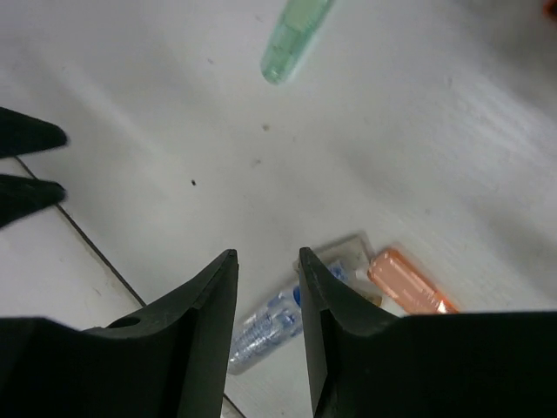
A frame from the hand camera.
### From this vantage point, how far off is the tube seen at 265,326? In mm, please. A rough figure will do. Digits only.
278

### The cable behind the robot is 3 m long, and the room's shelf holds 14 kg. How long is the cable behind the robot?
The cable behind the robot is 3 m long.

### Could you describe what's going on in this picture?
A black two-fingered gripper reaches over a pale surface with a few small objects on it. A clear and blue item lies near the fingertips beside an orange one, and a translucent green item is at the top. Two dark pointed shapes poke in from the left edge, and a thin dark line crosses the lower left.

### Between the point seen at 347,251 and the spot at 110,355, which is further from where the shot was taken?
point seen at 347,251

### Give me the depth of the point seen at 405,282. In mm, please. A rough figure will do. Digits only.
227

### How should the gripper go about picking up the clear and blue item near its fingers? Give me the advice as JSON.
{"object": "clear and blue item", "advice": "Close the fingers gently across its narrow sides, and take care not to knock the things lying right beside it."}

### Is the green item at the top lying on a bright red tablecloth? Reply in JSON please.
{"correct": false, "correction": "The green item is lying on a plain pale grey or white surface, not a red tablecloth."}

